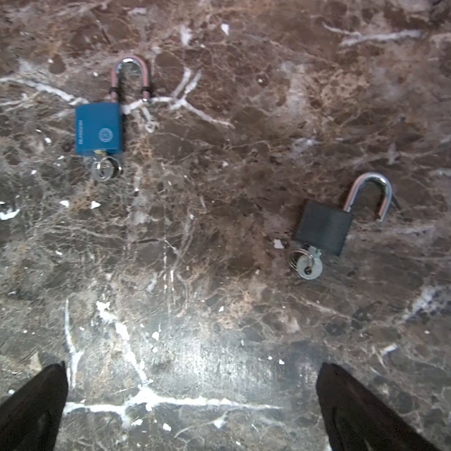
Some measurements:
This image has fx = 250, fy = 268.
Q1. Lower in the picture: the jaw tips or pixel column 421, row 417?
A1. pixel column 421, row 417

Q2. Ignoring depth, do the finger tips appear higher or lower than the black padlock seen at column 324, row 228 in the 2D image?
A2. lower

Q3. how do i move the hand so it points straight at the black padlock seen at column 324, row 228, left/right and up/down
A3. 90 millimetres right and 15 millimetres up

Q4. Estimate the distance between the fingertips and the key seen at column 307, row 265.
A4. 116 millimetres

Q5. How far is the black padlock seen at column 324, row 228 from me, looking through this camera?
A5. 167 millimetres

